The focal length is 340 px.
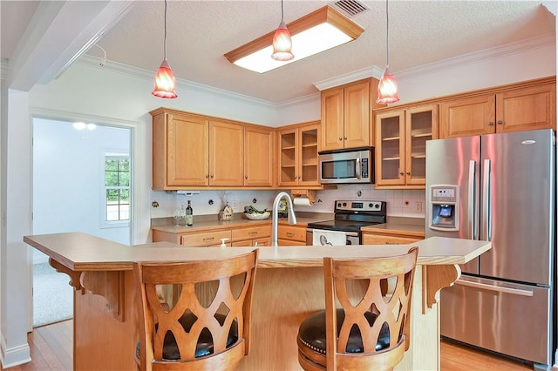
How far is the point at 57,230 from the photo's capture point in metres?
6.12

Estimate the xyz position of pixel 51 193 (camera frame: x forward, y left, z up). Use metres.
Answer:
(6.08, 4.07, -0.15)

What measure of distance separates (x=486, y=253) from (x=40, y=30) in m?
3.34

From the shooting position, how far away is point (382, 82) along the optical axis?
210 cm

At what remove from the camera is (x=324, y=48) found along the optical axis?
9.11 ft

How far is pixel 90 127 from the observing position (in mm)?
6352

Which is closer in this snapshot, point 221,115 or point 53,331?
point 53,331

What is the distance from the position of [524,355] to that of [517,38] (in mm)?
2555

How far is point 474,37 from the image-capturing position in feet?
9.56

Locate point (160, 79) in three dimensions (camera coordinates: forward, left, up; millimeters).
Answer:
(1943, 674, 604)

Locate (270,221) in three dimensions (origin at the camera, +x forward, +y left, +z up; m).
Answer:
(4.43, 0.11, -0.47)

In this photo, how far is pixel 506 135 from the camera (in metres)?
2.58

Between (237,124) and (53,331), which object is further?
(237,124)

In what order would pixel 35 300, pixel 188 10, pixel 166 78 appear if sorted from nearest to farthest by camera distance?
pixel 166 78 → pixel 188 10 → pixel 35 300

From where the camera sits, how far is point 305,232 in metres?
4.07

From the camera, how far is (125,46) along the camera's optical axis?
9.95 ft

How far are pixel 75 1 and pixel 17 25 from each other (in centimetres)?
131

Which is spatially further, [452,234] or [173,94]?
[452,234]

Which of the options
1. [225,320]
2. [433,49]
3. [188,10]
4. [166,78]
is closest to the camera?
[225,320]

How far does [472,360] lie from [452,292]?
1.67ft

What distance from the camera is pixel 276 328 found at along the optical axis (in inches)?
61.4

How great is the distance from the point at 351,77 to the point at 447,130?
1197 millimetres

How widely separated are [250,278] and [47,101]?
2.99 m
